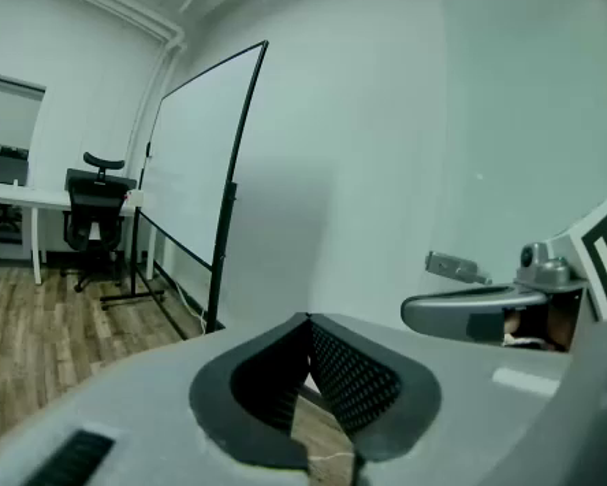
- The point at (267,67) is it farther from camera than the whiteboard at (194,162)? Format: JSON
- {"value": true}
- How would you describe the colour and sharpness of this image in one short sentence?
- The image is a little soft and has a cool, greenish tint.
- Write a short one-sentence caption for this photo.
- A robot's gripper points into a pale room with a rolling whiteboard and a black office chair on a wood-look floor.
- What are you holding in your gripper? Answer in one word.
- Nothing
